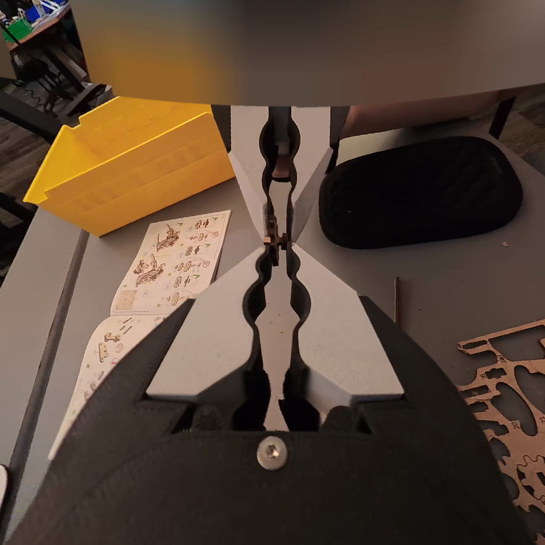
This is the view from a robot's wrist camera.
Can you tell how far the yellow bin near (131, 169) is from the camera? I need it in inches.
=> 13.8 inches
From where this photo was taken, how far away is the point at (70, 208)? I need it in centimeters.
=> 38.3 centimeters
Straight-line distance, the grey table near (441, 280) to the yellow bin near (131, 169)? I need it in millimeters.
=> 387 millimeters
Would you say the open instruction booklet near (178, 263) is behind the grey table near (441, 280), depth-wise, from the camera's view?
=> Yes
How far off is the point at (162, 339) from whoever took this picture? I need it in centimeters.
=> 8.0 centimeters
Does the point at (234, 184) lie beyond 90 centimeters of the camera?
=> No
